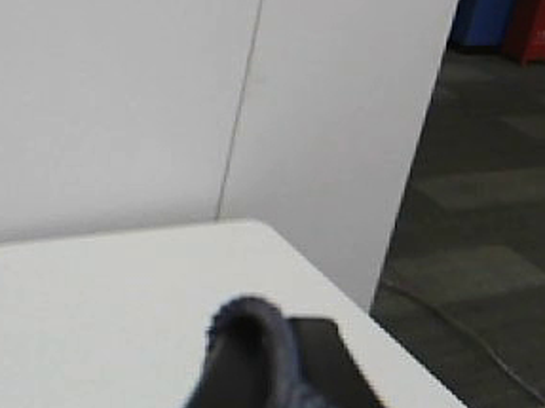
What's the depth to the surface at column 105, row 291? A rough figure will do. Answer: approx. 108 cm
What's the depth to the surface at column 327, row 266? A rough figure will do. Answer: approx. 153 cm
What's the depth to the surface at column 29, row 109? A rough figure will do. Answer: approx. 109 cm
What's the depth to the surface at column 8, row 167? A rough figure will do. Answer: approx. 111 cm
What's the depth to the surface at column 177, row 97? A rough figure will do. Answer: approx. 121 cm
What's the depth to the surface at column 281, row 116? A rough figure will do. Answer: approx. 133 cm
